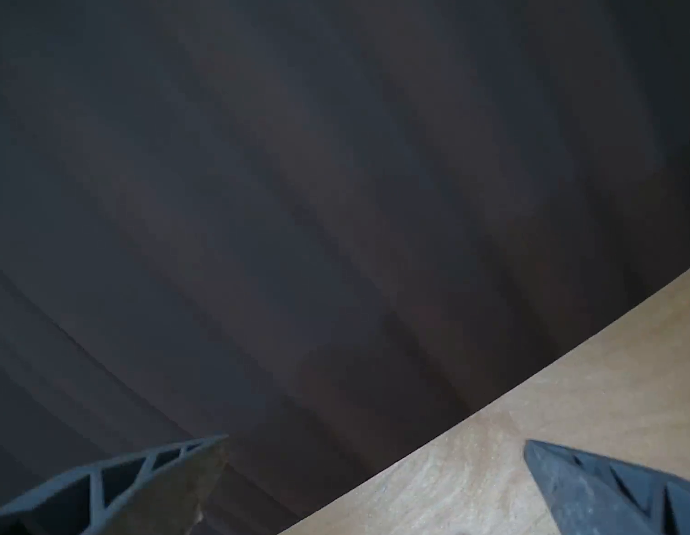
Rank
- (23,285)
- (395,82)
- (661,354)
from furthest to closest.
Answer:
1. (23,285)
2. (395,82)
3. (661,354)

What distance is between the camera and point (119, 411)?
32.08 inches

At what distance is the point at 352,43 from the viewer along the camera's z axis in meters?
0.619

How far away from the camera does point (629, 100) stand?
67.5 cm

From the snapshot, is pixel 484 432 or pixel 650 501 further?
pixel 484 432

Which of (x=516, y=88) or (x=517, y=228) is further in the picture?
(x=517, y=228)

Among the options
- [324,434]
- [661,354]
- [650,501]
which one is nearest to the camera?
[650,501]

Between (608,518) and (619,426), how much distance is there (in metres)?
0.126

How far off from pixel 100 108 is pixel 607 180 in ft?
2.651

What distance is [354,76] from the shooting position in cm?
63.7

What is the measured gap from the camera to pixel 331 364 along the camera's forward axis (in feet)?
2.729

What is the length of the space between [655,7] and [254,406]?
98.1 cm

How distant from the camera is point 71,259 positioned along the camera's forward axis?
704 millimetres

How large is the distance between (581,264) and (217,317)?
0.672m

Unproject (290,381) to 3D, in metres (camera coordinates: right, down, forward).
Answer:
(-0.108, 0.214, 0.837)

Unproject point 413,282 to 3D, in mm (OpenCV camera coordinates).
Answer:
(119, 24, 779)

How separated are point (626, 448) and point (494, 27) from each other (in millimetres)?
631

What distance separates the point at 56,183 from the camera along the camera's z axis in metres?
0.656

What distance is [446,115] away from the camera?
668 mm

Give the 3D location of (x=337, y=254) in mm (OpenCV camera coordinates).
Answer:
(-15, -25, 743)

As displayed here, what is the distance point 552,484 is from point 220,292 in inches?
27.96

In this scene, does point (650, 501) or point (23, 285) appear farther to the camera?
point (23, 285)

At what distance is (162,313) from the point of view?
0.756 metres
